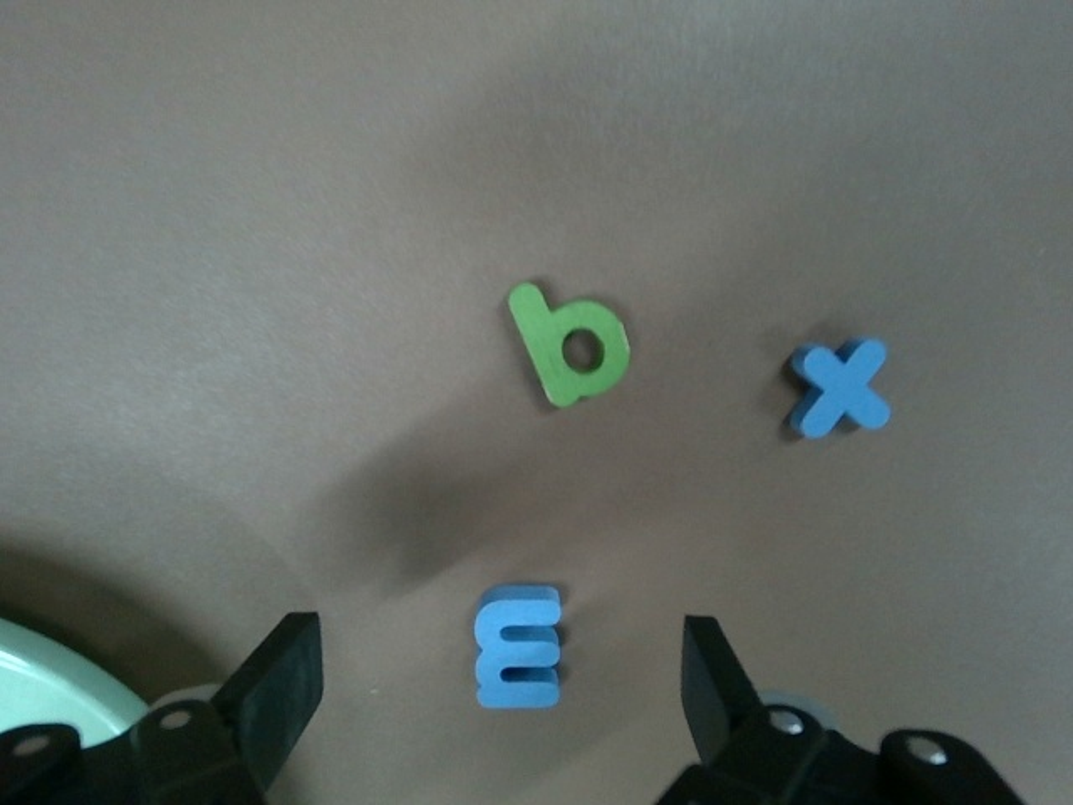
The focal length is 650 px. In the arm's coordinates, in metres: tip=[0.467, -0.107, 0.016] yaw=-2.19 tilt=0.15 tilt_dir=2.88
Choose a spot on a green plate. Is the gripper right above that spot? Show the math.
Green plate: at (51, 686)
Spot straight below the gripper: (501, 619)
Offset right in the image ≈ -0.107 m
Offset up in the image ≈ 0.000 m
Image right, in the arm's axes = (cos(yaw), sin(yaw)) = (cos(-2.19), sin(-2.19)) = (-0.580, -0.814)
Image up, in the arm's axes = (-sin(yaw), cos(yaw)) = (0.814, -0.580)
Move = offset right × image right + offset up × image up = -0.107 × (-0.580, -0.814) + 0.000 × (0.814, -0.580) = (0.062, 0.087) m
Target = tip + move = (0.467, -0.107) + (0.062, 0.087) = (0.529, -0.020) m
Length of the move = √(0.062² + 0.087²) = 0.107 m
Lined up (within 0.02 m)? 0.107 ≥ 0.02, so no
